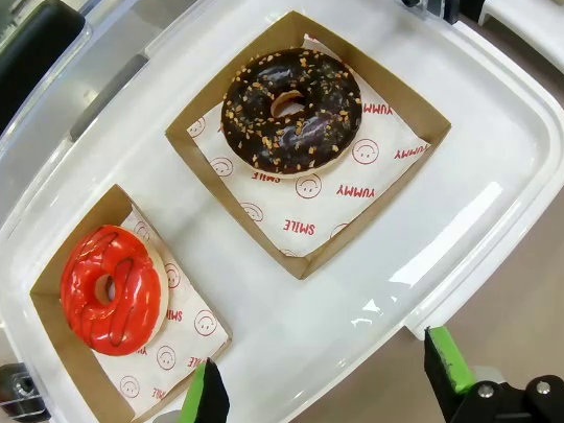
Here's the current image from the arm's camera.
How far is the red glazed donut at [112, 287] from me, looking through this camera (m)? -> Approximately 0.256 metres.
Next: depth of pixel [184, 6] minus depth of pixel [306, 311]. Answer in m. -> About 0.063 metres further away.
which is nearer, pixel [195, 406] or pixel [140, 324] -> Pixel [195, 406], it seems.
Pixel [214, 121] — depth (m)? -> 0.266 metres from the camera.
